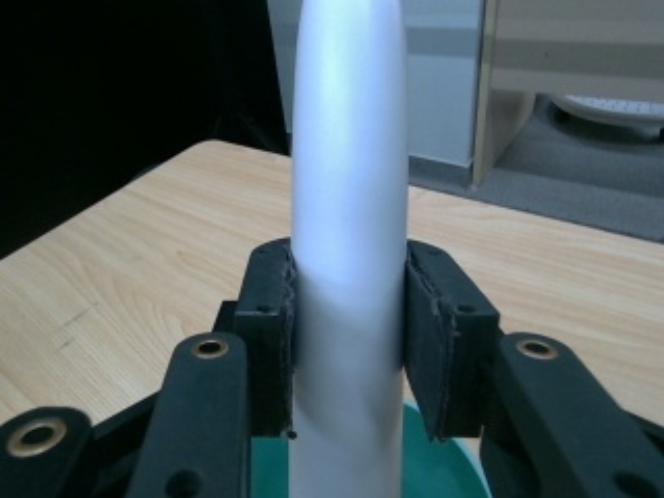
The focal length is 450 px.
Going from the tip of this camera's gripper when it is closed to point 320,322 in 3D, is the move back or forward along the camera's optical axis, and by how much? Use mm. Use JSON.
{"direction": "back", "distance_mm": 21}

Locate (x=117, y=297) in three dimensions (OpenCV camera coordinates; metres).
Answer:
(-0.176, 0.040, 0.359)

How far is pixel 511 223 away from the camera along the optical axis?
380 millimetres

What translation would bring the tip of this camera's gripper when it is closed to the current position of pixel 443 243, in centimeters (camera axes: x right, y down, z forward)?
(8.6, -1.1, 25.5)

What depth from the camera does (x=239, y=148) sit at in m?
0.551

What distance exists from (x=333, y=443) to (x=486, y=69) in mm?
1373

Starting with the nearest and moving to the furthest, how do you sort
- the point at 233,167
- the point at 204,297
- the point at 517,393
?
1. the point at 517,393
2. the point at 204,297
3. the point at 233,167

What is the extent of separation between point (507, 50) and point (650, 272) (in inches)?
42.77

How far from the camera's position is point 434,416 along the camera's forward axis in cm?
8.0

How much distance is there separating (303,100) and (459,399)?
0.209 feet

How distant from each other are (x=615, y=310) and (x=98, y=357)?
35.1cm

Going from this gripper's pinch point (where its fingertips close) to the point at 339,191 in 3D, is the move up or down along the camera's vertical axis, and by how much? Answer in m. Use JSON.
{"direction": "up", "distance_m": 0.018}

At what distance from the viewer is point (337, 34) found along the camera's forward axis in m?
0.087

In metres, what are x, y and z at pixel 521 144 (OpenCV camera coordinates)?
(0.687, -0.382, 1.675)

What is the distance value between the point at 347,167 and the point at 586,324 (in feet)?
0.870

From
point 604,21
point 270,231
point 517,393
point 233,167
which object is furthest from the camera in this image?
point 604,21

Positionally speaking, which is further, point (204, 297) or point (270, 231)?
point (270, 231)

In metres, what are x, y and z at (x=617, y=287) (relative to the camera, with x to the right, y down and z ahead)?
(0.193, 0.026, 0.315)

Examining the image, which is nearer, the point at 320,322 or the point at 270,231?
the point at 320,322

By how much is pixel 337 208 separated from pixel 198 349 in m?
0.038

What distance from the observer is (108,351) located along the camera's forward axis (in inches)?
12.42

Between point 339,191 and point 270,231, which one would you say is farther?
point 270,231

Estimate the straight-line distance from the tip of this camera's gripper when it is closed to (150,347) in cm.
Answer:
25.0

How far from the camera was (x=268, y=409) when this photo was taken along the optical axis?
78 millimetres

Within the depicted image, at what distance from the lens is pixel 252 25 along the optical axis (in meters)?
1.239

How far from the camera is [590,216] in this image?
51.78 inches

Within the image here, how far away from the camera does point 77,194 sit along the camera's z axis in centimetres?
99.4
